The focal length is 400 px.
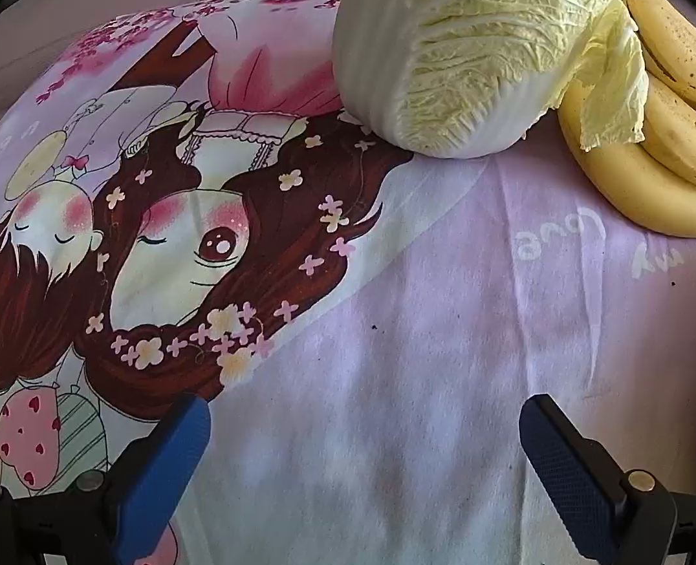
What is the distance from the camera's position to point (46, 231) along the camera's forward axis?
0.20 m

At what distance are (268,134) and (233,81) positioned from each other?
7.3 centimetres

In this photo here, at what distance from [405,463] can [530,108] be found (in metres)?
0.15

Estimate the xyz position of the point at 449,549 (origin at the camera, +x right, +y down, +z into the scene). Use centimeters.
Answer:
(3.9, 10.4, 12.5)

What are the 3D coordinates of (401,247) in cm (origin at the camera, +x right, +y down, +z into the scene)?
(2.5, -1.6, 18.2)

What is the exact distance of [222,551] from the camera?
13.2 centimetres

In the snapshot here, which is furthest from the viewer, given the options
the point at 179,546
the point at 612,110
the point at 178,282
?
the point at 178,282

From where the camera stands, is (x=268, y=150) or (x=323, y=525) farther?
(x=268, y=150)

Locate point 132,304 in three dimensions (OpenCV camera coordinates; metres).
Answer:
(-0.113, 0.011, 0.185)

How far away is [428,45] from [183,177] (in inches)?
6.06

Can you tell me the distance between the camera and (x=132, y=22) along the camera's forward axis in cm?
33.2

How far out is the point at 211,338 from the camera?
0.17m

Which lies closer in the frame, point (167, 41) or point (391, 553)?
point (391, 553)

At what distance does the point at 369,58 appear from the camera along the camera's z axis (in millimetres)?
143

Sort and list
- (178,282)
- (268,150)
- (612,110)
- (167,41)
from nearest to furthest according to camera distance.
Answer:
(612,110) → (178,282) → (268,150) → (167,41)

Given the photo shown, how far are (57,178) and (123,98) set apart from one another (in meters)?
0.08

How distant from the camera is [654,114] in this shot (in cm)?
13.2

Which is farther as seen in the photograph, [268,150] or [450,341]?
[268,150]

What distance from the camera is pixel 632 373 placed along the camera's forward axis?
144mm

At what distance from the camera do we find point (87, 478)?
2.64 inches

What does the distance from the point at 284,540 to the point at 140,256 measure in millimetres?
159

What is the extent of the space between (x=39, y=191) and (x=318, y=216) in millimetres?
207

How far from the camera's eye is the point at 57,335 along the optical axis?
183 mm
